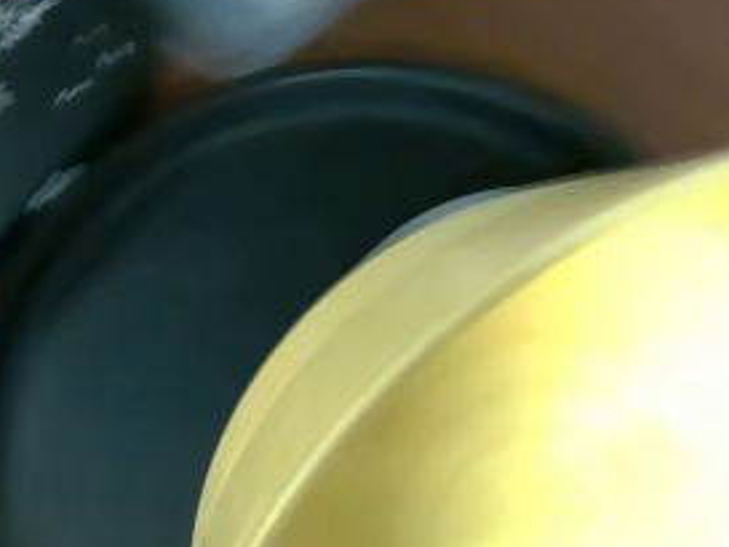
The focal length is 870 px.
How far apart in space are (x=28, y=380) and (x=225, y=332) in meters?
0.10

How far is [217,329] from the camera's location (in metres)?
0.40

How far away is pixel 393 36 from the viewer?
451 mm

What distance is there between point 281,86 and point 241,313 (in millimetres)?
111

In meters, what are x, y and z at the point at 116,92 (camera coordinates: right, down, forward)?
(-0.125, -0.092, 0.427)

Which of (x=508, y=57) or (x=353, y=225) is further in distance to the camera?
(x=508, y=57)

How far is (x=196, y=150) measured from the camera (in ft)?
1.38

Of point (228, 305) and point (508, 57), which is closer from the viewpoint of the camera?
point (228, 305)

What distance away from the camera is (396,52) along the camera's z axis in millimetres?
449

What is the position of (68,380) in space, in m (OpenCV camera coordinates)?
(-0.138, 0.050, 0.388)

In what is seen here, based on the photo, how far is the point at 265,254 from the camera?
0.41 meters

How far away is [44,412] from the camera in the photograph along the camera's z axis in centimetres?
38.4

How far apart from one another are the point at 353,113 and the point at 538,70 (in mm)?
93

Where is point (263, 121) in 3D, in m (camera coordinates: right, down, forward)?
(-0.051, -0.074, 0.427)

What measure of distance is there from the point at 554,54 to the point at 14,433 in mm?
319

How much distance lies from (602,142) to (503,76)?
2.41 inches

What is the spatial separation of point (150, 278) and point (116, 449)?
3.24 inches

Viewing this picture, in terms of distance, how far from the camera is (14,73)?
0.42m

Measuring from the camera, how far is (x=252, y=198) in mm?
419

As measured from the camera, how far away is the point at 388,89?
426 mm
